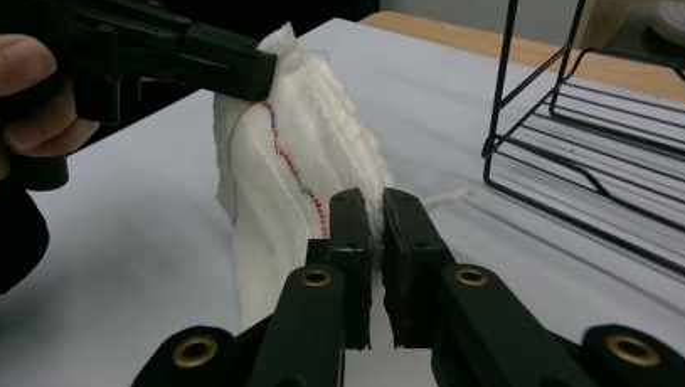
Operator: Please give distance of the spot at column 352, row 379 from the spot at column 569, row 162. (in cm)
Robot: 21.4
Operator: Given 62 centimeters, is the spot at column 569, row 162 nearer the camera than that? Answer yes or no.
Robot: yes
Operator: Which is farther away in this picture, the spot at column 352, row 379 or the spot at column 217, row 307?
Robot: spot at column 217, row 307
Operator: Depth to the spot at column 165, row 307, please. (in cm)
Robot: 24.0
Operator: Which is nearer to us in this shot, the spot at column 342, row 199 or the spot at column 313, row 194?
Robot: spot at column 342, row 199
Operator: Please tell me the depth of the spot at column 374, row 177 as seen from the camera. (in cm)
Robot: 11.9
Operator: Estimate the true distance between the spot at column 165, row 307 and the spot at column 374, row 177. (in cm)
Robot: 19.3
